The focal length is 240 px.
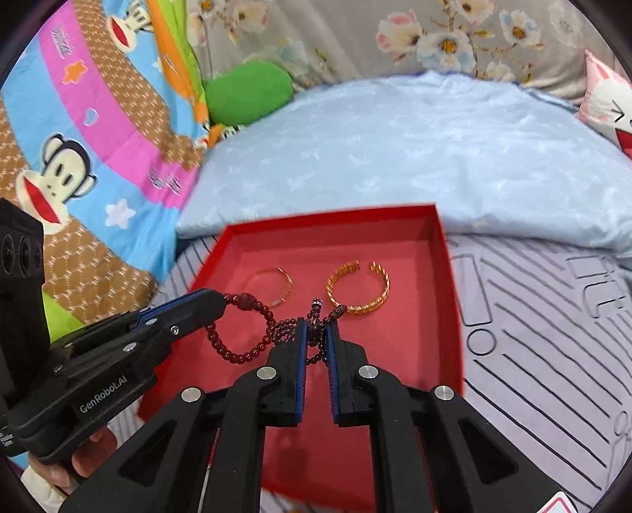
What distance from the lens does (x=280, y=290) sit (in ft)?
0.83

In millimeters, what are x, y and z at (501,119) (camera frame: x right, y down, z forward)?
(399, -317, 344)

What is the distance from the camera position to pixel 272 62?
0.71m

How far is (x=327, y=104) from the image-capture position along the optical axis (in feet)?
2.04

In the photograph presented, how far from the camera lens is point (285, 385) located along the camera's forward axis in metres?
0.08

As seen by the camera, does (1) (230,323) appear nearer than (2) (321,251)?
Yes

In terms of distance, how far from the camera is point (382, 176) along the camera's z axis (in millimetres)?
285

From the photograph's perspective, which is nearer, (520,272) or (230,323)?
(520,272)

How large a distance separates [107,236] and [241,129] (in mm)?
589

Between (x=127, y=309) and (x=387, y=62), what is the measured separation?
1.04 m

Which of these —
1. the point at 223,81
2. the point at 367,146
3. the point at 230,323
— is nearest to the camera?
the point at 230,323

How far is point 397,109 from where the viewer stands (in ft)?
1.49

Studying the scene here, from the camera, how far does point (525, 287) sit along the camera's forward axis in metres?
0.17

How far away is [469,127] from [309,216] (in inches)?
14.13

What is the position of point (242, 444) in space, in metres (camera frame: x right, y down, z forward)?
(-0.019, 0.045, 0.048)

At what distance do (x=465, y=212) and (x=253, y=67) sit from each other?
934mm

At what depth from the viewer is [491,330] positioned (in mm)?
157
